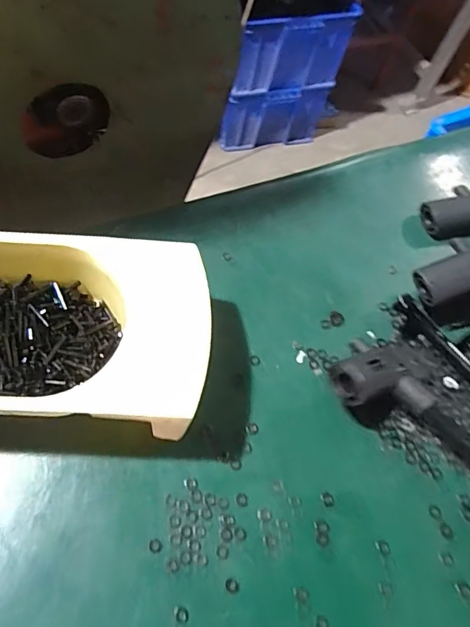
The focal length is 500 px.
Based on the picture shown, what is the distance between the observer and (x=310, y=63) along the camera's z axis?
1.229 metres

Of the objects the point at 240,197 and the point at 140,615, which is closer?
the point at 140,615

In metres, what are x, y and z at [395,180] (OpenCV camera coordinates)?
(0.179, -0.154, 0.580)

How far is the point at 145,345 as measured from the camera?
1.221ft

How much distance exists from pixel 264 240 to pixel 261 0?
3.008 ft

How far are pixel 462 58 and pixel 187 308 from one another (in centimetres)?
157.5

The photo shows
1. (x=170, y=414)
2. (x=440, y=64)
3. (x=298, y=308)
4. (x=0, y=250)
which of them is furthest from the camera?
(x=440, y=64)

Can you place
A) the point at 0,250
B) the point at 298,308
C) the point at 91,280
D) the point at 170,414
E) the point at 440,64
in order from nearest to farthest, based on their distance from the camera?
1. the point at 170,414
2. the point at 0,250
3. the point at 91,280
4. the point at 298,308
5. the point at 440,64

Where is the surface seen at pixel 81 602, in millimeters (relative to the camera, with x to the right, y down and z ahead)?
(-112, 204, 375)

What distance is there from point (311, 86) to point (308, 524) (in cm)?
117.8

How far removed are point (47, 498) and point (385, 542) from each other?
26.6 centimetres

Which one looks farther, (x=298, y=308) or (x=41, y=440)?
(x=298, y=308)

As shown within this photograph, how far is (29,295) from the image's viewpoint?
0.422m

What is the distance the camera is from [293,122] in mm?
1410

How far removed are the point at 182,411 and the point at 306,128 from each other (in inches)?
50.38

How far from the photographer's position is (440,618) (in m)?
0.414

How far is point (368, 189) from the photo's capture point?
0.572 metres

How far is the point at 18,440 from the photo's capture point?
1.354 feet

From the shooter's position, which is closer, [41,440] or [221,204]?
[41,440]

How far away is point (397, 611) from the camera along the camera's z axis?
1.350ft

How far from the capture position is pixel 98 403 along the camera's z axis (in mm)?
345

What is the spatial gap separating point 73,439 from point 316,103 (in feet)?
4.059

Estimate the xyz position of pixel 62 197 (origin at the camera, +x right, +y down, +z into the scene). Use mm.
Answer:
(-191, -129, 523)
